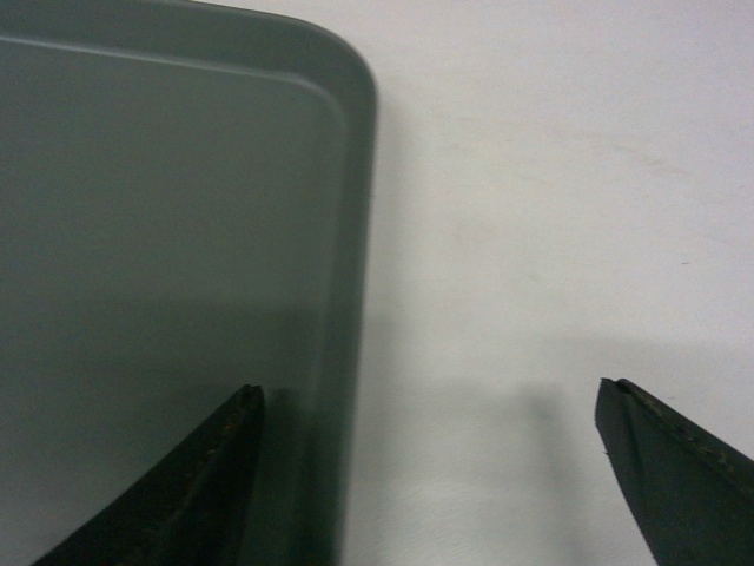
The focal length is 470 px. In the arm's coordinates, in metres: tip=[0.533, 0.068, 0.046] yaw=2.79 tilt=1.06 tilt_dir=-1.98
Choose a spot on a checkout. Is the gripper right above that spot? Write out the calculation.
Checkout: pixel (554, 177)
Going straight down, the gripper lands at: (417, 418)
Gap right in the picture ≈ 0.048 m
Gap up in the picture ≈ 0.083 m
Picture right, in the arm's axes = (cos(yaw), sin(yaw)) = (cos(2.79), sin(2.79)) = (-0.939, 0.344)
Picture up, in the arm's axes = (-sin(yaw), cos(yaw)) = (-0.344, -0.939)
Move = gap right · picture right + gap up · picture up = 0.048 · (-0.939, 0.344) + 0.083 · (-0.344, -0.939) = (-0.074, -0.061) m
New position = tip + move = (0.533, 0.068) + (-0.074, -0.061) = (0.459, 0.007) m
Distance to move = √((-0.074)² + (-0.061)²) = 0.096 m
Lined up (within 0.02 m)? 0.096 ≥ 0.02, so no
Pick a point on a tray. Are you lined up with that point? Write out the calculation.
Tray: pixel (153, 177)
Going straight down, the gripper lands at: (417, 418)
Gap right in the picture ≈ -0.075 m
Gap up in the picture ≈ 0.062 m
Picture right, in the arm's axes = (cos(yaw), sin(yaw)) = (cos(2.79), sin(2.79)) = (-0.939, 0.344)
Picture up, in the arm's axes = (-sin(yaw), cos(yaw)) = (-0.344, -0.939)
Move = gap right · picture right + gap up · picture up = -0.075 · (-0.939, 0.344) + 0.062 · (-0.344, -0.939) = (0.049, -0.084) m
New position = tip + move = (0.533, 0.068) + (0.049, -0.084) = (0.582, -0.016) m
Distance to move = √(0.049² + (-0.084)²) = 0.097 m
Lined up (within 0.02 m)? 0.097 ≥ 0.02, so no
